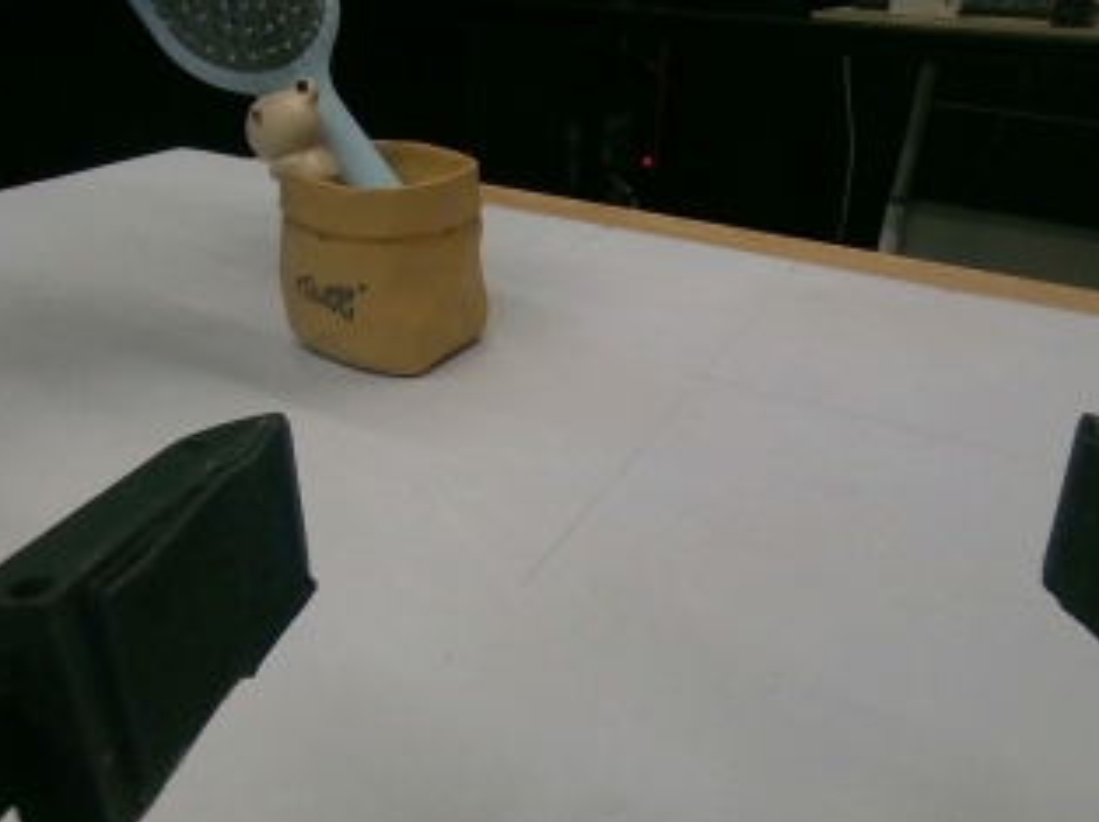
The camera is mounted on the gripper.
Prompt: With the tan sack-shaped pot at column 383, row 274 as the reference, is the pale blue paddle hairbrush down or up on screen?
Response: up

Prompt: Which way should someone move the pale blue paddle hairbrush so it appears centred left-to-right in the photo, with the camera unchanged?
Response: right

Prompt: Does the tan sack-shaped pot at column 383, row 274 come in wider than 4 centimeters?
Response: Yes

